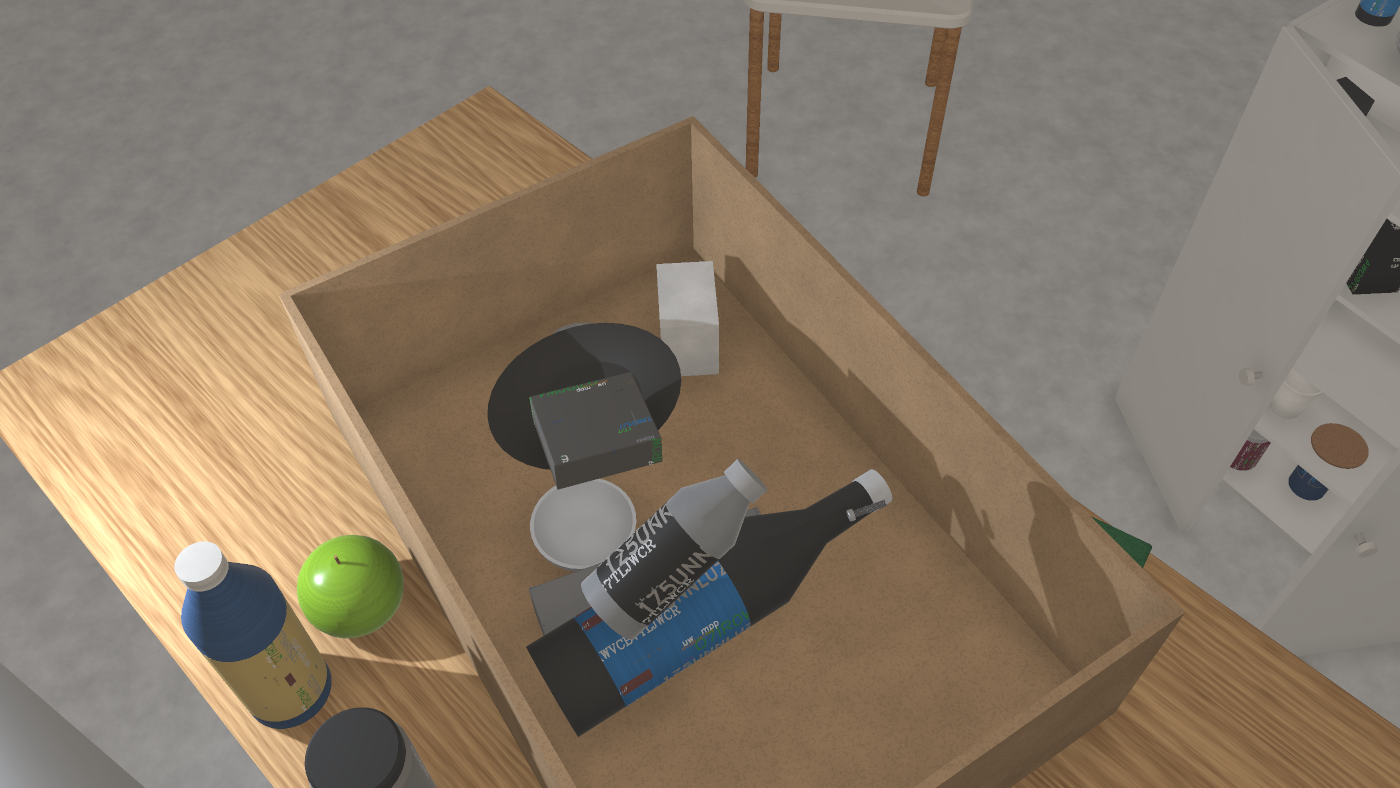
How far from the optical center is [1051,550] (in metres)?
0.864

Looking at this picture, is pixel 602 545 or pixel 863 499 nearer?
pixel 863 499

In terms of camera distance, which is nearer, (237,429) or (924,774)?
(924,774)

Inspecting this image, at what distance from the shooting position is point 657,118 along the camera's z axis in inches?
107.47

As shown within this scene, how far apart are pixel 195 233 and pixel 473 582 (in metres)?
1.854

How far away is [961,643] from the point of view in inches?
36.88

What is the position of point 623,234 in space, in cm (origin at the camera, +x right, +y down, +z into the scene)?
(-7.4, -15.3, 112.4)

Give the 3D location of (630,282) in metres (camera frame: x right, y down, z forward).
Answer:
(-0.070, -0.112, 1.177)

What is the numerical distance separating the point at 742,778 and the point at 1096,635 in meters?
0.283

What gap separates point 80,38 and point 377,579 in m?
2.630

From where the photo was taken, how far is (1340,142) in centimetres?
148.2

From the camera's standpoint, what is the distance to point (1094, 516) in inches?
39.77

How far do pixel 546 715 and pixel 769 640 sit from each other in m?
0.185

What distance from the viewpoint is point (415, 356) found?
1.078 metres

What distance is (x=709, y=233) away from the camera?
114.7 centimetres

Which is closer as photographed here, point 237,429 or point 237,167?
point 237,429

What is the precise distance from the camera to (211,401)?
1.096 meters
